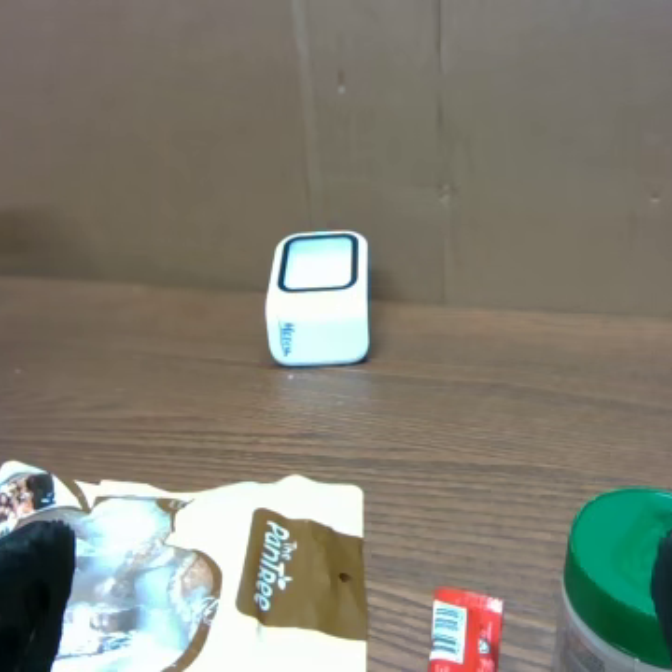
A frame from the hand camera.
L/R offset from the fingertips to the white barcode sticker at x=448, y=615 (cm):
3.9 to the right
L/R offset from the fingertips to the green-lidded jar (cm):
7.8 to the right
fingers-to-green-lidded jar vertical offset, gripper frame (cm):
8.3 down
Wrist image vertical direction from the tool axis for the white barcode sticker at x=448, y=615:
down
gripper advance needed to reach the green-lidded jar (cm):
8.3
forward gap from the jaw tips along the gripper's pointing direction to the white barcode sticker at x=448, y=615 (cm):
13.6
